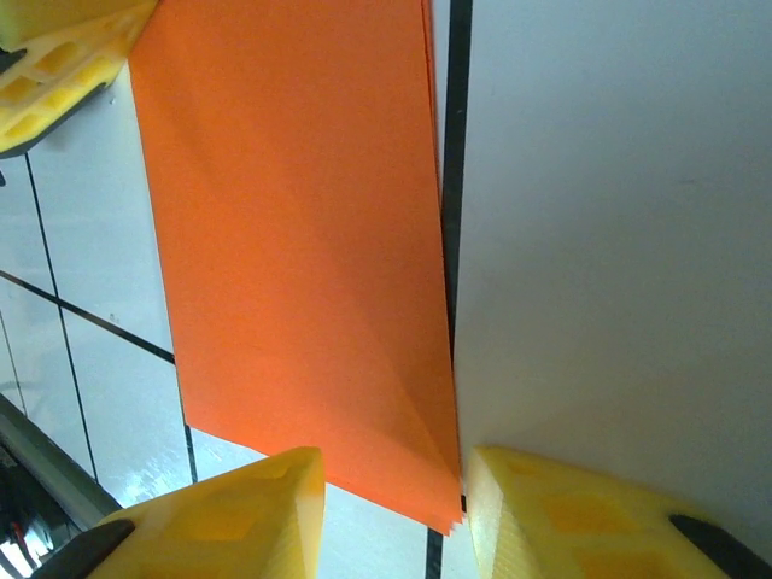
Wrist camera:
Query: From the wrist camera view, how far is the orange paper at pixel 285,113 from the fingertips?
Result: About 7.6 cm straight-line.
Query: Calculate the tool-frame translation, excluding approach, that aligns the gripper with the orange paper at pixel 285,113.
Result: It's 2.3 cm to the left and 6.2 cm up.
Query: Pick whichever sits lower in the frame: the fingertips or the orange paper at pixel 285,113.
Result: In the frame, the fingertips appear lower than the orange paper at pixel 285,113.
